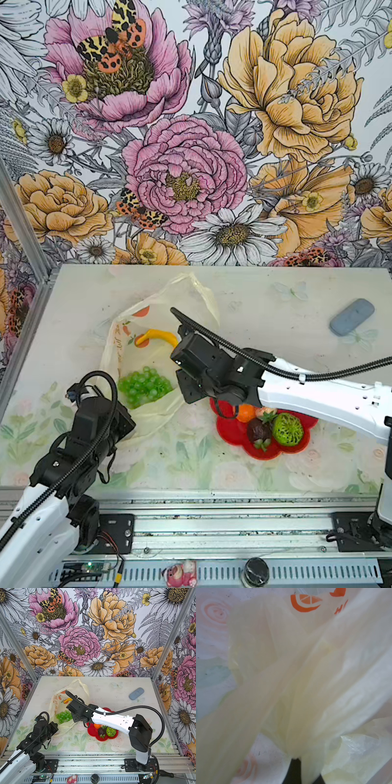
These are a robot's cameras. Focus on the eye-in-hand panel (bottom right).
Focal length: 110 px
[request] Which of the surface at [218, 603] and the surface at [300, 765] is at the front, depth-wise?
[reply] The closer one is the surface at [300, 765].
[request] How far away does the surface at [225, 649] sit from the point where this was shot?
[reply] Its depth is about 14.7 centimetres.
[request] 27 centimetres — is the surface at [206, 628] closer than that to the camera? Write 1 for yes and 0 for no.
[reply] 1
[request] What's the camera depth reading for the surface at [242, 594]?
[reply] Estimated at 16.8 centimetres.
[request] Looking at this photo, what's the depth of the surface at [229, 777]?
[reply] Depth: 13.1 centimetres.
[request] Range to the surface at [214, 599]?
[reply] The depth is 14.9 centimetres.
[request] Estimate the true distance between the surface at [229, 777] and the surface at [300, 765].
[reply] My estimate is 10.9 centimetres.
